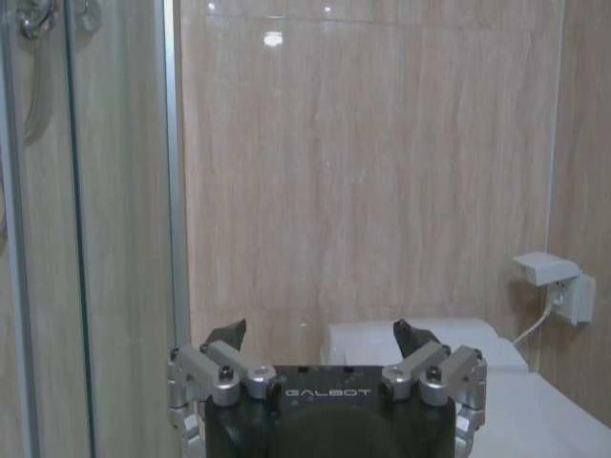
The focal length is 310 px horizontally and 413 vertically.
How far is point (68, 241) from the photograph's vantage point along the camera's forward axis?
2.573 ft

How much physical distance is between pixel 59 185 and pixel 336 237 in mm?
717

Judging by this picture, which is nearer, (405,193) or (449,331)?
(449,331)

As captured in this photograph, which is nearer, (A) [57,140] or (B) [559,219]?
(A) [57,140]

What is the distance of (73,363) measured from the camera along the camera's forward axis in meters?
0.776

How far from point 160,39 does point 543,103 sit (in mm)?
1038

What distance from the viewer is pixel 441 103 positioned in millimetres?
846

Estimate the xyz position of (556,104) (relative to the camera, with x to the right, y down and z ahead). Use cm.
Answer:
(70.0, -27.6, 87.4)

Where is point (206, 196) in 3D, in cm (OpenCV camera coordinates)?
(-26.9, -7.5, 81.5)

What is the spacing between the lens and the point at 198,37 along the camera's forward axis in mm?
778

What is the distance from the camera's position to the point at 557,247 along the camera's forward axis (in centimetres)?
87.4

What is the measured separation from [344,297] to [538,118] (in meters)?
0.671

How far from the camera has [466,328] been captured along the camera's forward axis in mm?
757

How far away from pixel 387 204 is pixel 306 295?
0.954 feet

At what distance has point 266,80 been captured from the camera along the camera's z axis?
0.802 metres

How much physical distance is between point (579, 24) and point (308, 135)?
29.23 inches

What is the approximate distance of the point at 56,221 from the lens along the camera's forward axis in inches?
30.94

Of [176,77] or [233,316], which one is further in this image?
[233,316]

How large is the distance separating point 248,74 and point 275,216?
11.08 inches

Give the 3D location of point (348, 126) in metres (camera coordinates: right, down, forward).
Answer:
(0.106, -0.216, 0.830)

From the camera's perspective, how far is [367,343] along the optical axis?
76.1 cm
